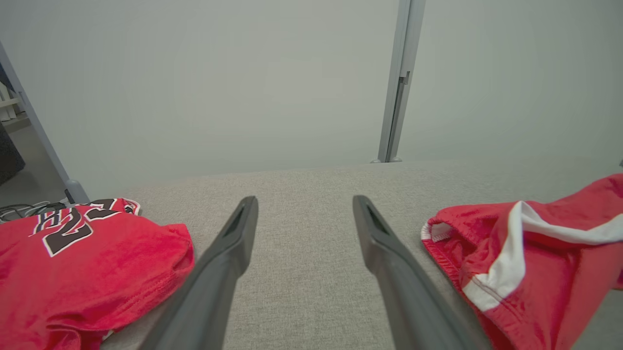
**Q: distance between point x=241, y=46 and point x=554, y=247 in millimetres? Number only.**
680

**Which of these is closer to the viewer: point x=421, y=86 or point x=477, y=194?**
point x=477, y=194

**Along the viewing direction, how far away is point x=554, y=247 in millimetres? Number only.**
209

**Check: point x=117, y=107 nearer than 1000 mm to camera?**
Yes

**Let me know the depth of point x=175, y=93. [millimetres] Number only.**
621

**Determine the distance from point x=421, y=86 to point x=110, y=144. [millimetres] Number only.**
915

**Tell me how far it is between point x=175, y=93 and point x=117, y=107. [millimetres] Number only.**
165

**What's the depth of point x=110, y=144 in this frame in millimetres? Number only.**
669

